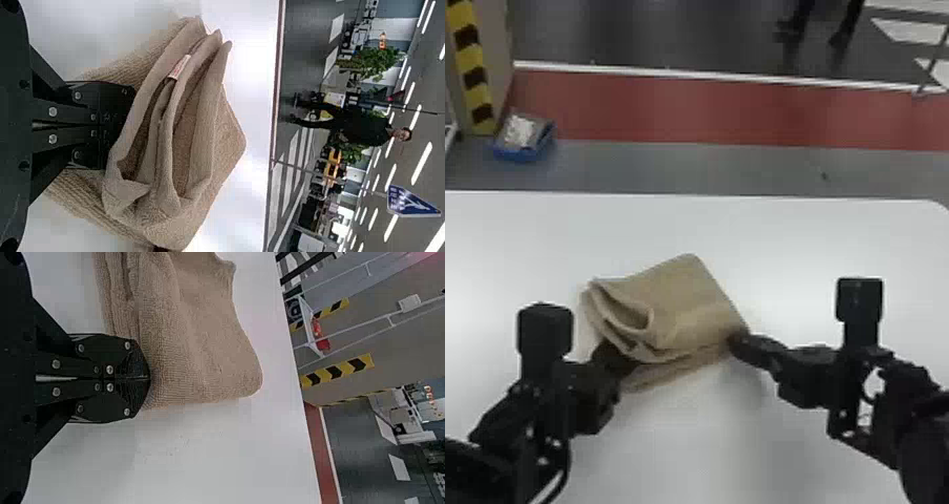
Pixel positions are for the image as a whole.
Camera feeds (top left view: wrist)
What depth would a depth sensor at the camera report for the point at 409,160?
~6.33 m
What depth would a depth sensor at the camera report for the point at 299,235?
~7.84 m
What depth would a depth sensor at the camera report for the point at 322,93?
~5.71 m
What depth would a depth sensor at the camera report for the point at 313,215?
~8.50 m
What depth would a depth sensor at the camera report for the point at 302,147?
~5.78 m
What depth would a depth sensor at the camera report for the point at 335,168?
~8.05 m
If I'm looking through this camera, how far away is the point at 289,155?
~4.69 m
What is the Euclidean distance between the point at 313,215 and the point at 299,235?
~1.06 m
